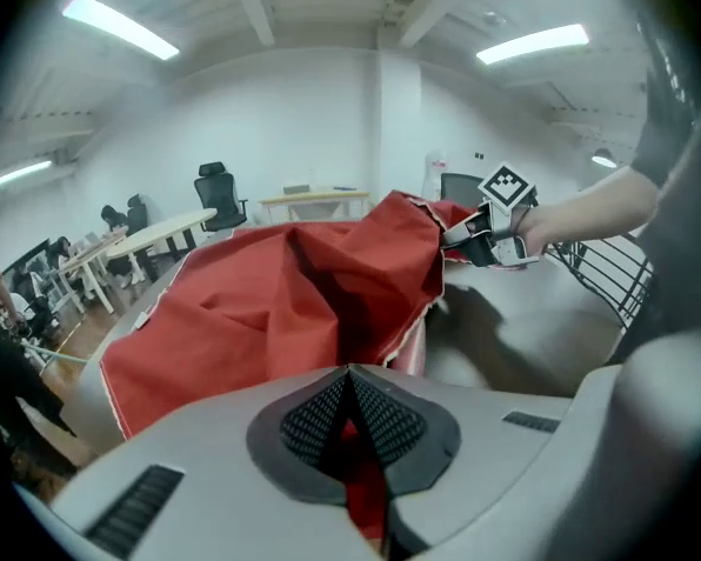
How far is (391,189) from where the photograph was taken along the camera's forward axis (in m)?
2.20

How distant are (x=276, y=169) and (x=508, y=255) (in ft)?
8.40

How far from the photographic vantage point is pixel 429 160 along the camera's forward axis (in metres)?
2.13

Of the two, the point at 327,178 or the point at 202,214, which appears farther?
the point at 327,178

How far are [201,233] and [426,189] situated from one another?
3512 mm

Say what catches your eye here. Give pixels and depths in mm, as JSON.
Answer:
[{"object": "swivel chair", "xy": [218, 198], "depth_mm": 1854}]

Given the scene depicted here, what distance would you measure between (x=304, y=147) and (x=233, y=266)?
2.26 meters

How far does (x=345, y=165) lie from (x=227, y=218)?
1675 millimetres

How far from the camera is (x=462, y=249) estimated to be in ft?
0.97

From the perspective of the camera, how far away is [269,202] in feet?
4.56

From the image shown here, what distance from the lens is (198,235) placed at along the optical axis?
2236 mm

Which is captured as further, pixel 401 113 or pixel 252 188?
pixel 252 188

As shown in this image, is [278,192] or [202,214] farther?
[278,192]

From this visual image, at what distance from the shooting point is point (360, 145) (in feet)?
6.49

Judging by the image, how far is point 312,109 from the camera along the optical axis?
5.315 feet

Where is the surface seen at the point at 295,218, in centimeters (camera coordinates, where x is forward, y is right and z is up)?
(242.1, -79.2, 90.0)

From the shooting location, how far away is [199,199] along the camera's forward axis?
1945 mm

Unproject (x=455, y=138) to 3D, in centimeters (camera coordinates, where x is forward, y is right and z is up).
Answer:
(201.3, 161.3, 216.0)
